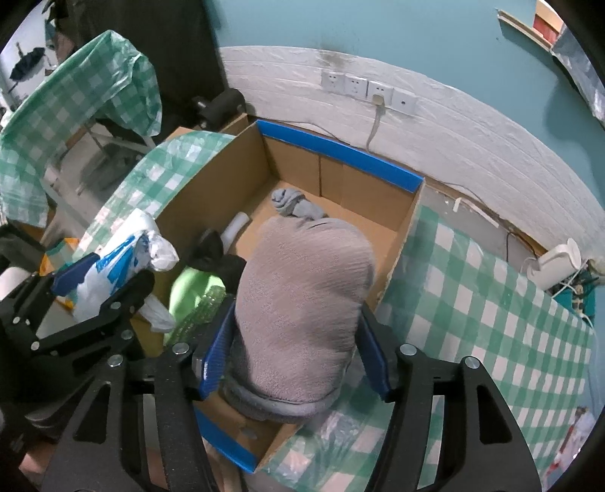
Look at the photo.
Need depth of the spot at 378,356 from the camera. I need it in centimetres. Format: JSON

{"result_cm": 7.6}

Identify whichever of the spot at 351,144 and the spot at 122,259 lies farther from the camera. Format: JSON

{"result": "spot at 351,144"}

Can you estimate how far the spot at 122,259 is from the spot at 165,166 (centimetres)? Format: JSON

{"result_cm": 38.2}

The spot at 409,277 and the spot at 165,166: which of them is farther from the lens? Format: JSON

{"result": "spot at 165,166"}

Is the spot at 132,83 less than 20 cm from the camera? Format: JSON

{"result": false}

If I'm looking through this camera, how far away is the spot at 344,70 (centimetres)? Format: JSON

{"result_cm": 60.7}

